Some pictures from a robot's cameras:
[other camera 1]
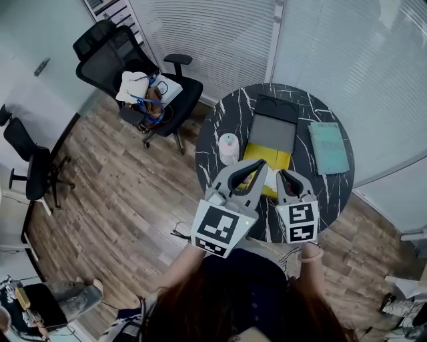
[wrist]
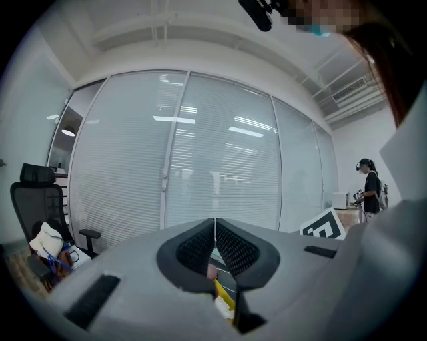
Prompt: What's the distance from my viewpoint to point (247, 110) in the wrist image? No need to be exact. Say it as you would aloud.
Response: ninety-four centimetres

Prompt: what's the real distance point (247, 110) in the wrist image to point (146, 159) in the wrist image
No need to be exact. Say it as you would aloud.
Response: one hundred six centimetres

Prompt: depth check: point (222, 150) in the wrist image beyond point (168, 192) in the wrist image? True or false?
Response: true

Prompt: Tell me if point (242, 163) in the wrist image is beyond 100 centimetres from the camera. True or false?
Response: false

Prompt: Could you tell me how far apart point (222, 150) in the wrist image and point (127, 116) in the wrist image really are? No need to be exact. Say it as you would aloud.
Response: ninety-one centimetres

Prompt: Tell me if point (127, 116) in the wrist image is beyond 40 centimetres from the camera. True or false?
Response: true

